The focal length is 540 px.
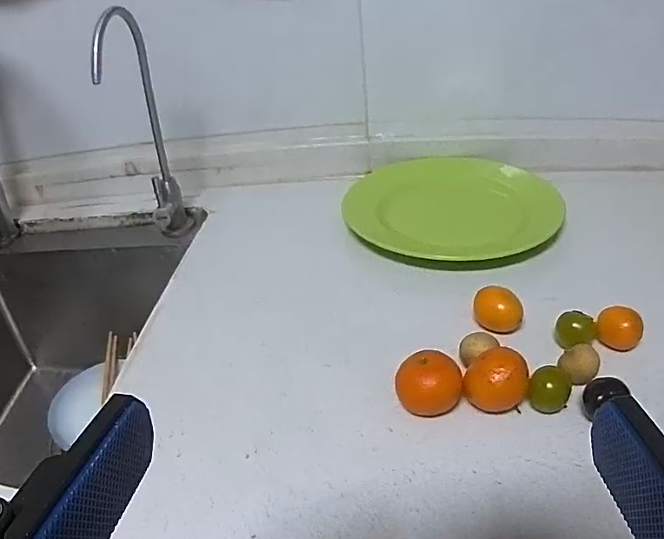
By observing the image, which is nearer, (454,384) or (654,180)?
(454,384)

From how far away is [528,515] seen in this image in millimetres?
244

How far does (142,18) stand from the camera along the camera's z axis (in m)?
0.550

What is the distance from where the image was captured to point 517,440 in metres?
0.287

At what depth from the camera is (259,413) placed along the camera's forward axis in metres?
0.330

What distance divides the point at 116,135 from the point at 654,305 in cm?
63.0

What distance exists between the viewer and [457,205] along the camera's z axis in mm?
529

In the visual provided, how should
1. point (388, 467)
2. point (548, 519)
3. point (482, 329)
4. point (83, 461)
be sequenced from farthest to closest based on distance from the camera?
1. point (482, 329)
2. point (388, 467)
3. point (548, 519)
4. point (83, 461)

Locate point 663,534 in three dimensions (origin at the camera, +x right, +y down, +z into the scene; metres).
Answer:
(0.054, 0.045, 0.069)

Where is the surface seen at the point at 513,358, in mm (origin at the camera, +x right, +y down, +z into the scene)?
(107, 54, 301)

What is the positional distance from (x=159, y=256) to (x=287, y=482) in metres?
0.354

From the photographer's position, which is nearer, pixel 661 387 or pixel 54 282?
pixel 661 387

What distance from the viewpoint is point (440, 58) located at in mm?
554

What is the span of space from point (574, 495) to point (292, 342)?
221 mm

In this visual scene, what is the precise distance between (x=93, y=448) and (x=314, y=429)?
0.786ft

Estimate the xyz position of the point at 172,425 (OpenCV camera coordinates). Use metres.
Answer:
(-0.104, 0.101, 0.325)

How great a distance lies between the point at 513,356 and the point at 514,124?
1.233 feet

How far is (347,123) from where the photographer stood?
0.607 metres

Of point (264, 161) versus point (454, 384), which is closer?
point (454, 384)

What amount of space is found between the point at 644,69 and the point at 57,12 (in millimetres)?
724

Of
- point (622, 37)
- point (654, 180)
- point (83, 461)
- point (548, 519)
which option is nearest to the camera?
point (83, 461)

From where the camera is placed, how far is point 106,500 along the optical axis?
0.086 metres

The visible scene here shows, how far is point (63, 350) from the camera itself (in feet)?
2.189
